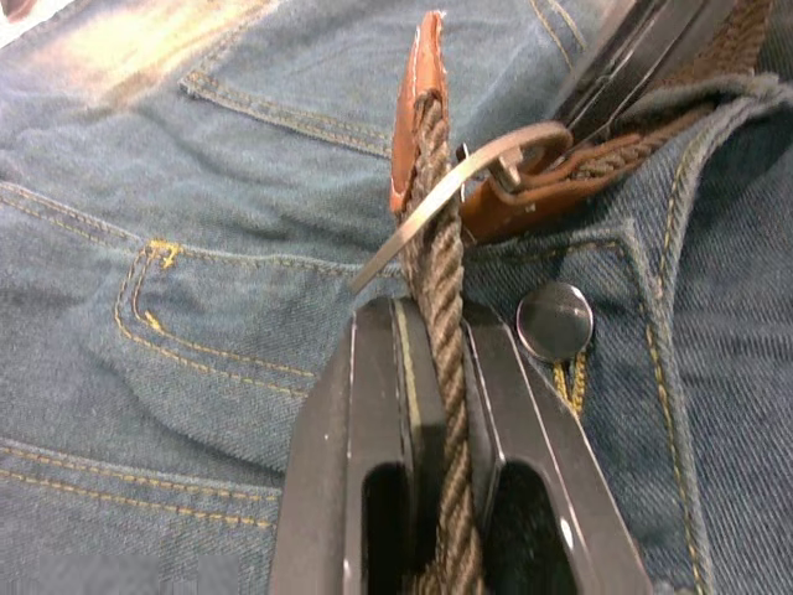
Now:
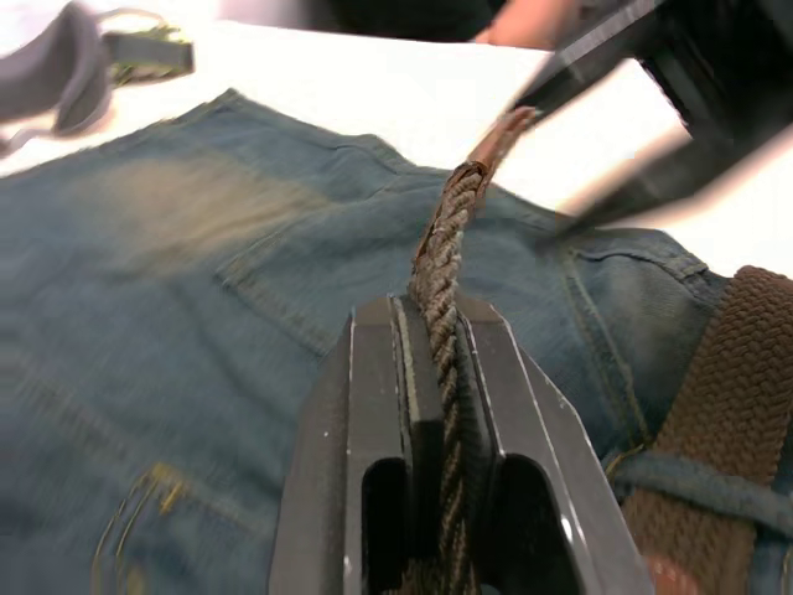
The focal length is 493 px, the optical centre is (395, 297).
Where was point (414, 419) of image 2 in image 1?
on the gripper
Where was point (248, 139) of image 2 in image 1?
out of view
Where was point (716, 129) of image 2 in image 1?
out of view
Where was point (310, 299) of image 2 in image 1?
[274, 85]
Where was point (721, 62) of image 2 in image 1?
out of view
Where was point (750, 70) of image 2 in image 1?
out of view
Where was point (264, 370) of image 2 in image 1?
[239, 153]
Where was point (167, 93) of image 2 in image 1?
out of view
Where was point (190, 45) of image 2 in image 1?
out of view
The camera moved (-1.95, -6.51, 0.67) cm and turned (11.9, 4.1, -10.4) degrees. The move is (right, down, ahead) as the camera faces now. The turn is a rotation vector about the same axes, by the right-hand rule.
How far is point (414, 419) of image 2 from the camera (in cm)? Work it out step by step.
Same point in image 1: it moves with the camera, so can't triangulate
Depth by eye: about 6.1 cm
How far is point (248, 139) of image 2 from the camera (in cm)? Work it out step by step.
Same point in image 1: out of view, so can't triangulate
Depth by eye: about 40.0 cm
